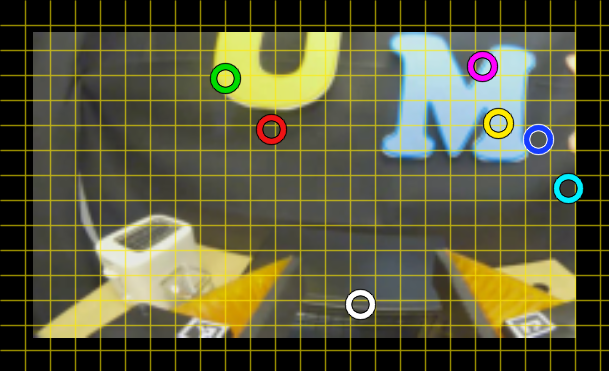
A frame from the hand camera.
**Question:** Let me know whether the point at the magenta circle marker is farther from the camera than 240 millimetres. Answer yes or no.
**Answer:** yes

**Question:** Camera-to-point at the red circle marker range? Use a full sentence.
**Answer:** Along the camera's viewing axis, the point at the red circle marker is 632 millimetres out.

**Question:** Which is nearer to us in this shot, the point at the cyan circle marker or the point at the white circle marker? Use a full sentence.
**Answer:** Between the point at the cyan circle marker and the point at the white circle marker, the one that comes first in depth is the point at the white circle marker.

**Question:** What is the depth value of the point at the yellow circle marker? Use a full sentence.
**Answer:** The depth of the point at the yellow circle marker is 520 millimetres.

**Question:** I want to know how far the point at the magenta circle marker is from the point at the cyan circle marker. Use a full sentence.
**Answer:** In the real scene, the point at the magenta circle marker and the point at the cyan circle marker are separated by 442 millimetres, point to point.

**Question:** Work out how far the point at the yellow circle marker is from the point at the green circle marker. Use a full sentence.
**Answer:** As the crow flies, the point at the yellow circle marker to the point at the green circle marker is 649 millimetres.

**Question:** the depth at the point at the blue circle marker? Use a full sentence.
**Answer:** By my estimate, the point at the blue circle marker is 502 millimetres from the camera.

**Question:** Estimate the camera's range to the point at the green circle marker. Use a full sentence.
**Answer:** The depth of the point at the green circle marker is 614 millimetres.

